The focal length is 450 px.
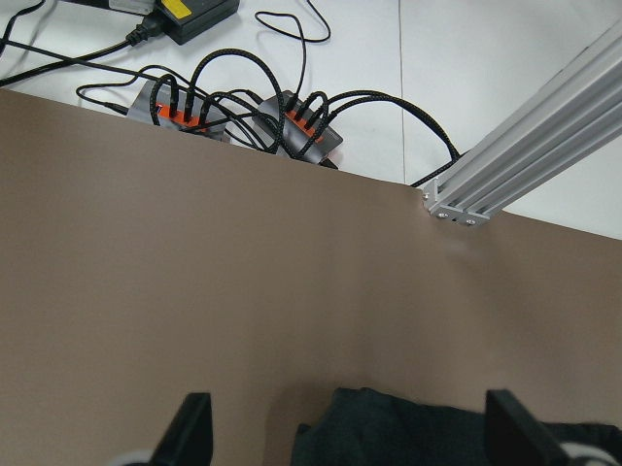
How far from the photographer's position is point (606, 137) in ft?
1.101

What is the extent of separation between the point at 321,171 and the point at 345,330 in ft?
0.505

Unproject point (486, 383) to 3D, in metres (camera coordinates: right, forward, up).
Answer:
(0.158, 0.408, -0.134)

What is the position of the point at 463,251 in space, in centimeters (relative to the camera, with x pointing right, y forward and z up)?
(15.5, 46.1, -1.7)

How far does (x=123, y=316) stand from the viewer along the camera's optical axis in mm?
328

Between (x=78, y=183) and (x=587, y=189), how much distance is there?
679 millimetres

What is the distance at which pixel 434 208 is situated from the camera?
450 millimetres

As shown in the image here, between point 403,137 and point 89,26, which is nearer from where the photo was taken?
point 89,26

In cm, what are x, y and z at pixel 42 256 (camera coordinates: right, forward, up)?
(-19.4, 32.5, -1.5)

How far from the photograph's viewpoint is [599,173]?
70.5 centimetres

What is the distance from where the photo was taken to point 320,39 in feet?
2.051

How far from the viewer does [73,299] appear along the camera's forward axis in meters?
0.321

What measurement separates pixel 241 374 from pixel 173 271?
0.095m

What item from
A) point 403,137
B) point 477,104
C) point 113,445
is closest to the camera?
point 113,445

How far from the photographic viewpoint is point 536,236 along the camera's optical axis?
1.664 feet

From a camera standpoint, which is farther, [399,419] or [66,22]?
[66,22]

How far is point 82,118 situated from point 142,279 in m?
0.148

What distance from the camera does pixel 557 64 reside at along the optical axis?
2.653 ft

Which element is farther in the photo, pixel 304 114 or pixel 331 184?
pixel 304 114

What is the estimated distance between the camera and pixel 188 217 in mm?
374

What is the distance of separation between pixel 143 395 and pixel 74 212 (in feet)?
0.486

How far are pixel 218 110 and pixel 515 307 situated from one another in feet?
1.206

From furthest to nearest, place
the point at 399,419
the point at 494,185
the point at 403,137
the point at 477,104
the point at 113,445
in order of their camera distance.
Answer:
the point at 477,104 > the point at 403,137 > the point at 494,185 > the point at 399,419 > the point at 113,445
